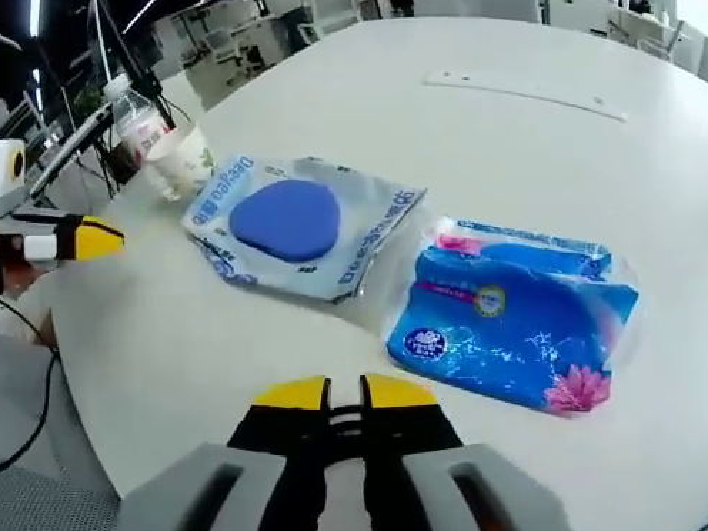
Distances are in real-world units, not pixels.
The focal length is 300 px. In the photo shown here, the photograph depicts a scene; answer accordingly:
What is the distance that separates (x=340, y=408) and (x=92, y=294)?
0.34 metres

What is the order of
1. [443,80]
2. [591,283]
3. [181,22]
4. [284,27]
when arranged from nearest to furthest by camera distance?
1. [591,283]
2. [443,80]
3. [284,27]
4. [181,22]

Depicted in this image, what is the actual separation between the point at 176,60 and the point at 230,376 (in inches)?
214.11

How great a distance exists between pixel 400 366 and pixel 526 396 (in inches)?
2.84

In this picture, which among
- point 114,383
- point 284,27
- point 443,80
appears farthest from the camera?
point 284,27

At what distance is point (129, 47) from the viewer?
386 mm

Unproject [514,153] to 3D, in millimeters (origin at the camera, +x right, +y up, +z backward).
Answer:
(150, 99, -235)

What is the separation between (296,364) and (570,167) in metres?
0.27

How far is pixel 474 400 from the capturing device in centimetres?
13.7

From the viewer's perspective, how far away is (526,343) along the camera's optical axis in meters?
0.14

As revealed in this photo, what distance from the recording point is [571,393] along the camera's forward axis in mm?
114

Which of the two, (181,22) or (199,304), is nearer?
(199,304)

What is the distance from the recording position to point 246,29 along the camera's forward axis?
3080 mm

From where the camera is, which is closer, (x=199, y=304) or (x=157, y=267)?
(x=199, y=304)

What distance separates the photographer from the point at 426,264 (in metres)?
0.15

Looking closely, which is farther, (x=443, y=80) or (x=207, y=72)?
(x=207, y=72)

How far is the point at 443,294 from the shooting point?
164mm

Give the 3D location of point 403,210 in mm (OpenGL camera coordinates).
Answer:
(34, 37, -200)

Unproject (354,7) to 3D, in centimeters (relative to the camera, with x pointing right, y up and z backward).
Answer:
(5.0, 240.5, -206.3)

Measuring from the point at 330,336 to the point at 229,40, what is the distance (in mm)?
4792

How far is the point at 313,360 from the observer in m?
0.17

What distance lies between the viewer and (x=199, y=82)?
3.52 meters

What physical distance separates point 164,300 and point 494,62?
561 millimetres
